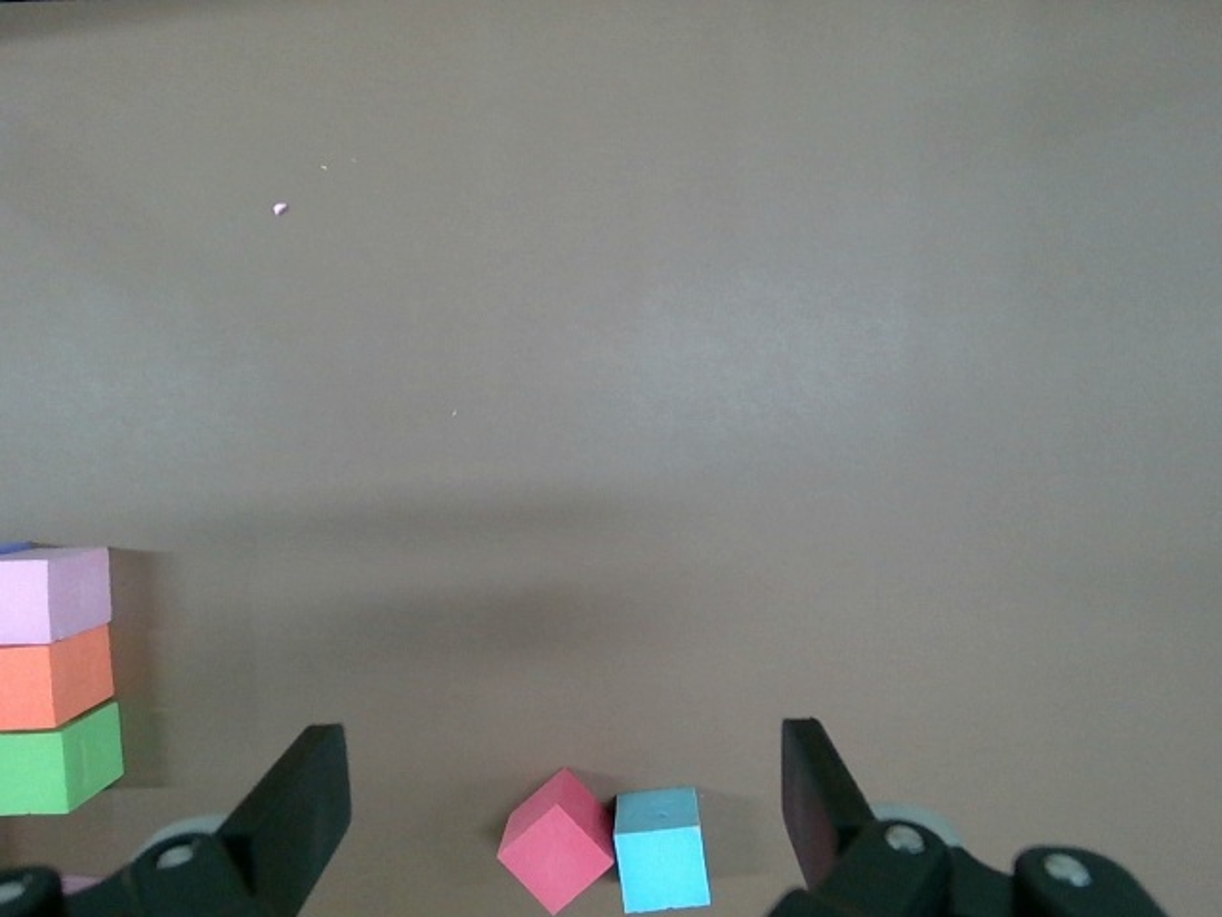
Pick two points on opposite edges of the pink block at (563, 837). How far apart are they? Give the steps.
Actual size: about 7.8 cm
Edges: (520, 878), (601, 802)
Size in the image = sqrt((601 - 520)^2 + (878 - 802)^2) = 111 px
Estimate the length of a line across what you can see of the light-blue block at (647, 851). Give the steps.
Actual size: about 6.2 cm
Edges: (616, 856), (704, 844)
Size in the image = sqrt((704 - 616)^2 + (856 - 844)^2) = 89 px
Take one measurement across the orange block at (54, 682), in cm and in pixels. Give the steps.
Actual size: about 5.9 cm
Edges: (51, 644), (59, 725)
Size in the image = sqrt((59 - 51)^2 + (725 - 644)^2) = 81 px
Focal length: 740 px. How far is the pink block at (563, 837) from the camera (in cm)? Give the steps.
Depth = focal length * actual size / size in the image = 740 * 7.8 / 111 = 52.0 cm
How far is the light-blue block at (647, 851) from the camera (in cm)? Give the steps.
Depth = focal length * actual size / size in the image = 740 * 6.2 / 89 = 51.6 cm
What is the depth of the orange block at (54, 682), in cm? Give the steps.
Depth = focal length * actual size / size in the image = 740 * 5.9 / 81 = 53.9 cm
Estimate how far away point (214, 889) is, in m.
0.095
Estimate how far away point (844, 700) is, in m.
0.559
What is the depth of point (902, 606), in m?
0.554
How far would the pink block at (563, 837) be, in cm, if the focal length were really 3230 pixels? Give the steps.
Depth = focal length * actual size / size in the image = 3230 * 7.8 / 111 = 227.0 cm
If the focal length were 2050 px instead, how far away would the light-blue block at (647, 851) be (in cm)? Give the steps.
Depth = focal length * actual size / size in the image = 2050 * 6.2 / 89 = 142.8 cm
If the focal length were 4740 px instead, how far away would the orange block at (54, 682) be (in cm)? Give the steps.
Depth = focal length * actual size / size in the image = 4740 * 5.9 / 81 = 345.3 cm
